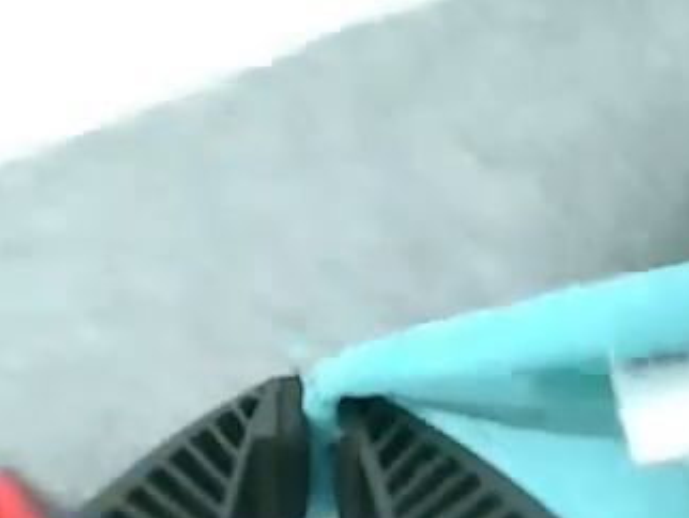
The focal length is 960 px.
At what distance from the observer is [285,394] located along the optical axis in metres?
0.127

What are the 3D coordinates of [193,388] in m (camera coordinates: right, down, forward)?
(-0.066, 0.056, 0.425)

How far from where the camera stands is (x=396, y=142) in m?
0.430

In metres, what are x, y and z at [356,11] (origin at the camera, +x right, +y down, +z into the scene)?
(0.006, -0.118, 0.457)

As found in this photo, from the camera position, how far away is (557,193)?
0.392 meters

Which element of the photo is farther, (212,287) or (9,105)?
(9,105)

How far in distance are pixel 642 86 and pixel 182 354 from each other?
0.751 ft

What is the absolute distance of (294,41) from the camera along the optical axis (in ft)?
1.535

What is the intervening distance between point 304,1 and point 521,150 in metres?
0.128

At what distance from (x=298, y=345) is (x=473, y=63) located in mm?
148

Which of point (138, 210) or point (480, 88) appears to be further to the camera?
point (138, 210)

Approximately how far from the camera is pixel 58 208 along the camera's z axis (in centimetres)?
49.2

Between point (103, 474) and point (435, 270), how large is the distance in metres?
0.169

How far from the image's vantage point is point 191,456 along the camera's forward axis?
0.114 meters

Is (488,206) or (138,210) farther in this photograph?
(138,210)

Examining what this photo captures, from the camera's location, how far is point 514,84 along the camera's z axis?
0.418m

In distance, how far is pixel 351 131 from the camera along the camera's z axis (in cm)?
44.2
